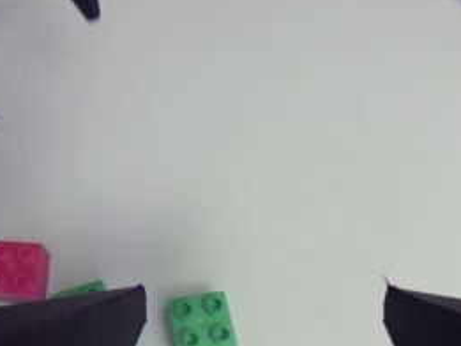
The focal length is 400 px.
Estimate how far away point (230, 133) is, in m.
0.283
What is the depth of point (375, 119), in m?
0.326
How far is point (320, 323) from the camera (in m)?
0.229
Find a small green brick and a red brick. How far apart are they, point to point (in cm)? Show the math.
Small green brick: at (202, 322), depth ≈ 19.6 cm
Red brick: at (18, 269), depth ≈ 18.3 cm
Offset across the image ≈ 10.3 cm
Depth offset = 19.6 − 18.3 = 1.3 cm
Straight-line distance = √(offset across the image² + depth offset²) = √(10.3² + 1.3²) = 10.4 cm
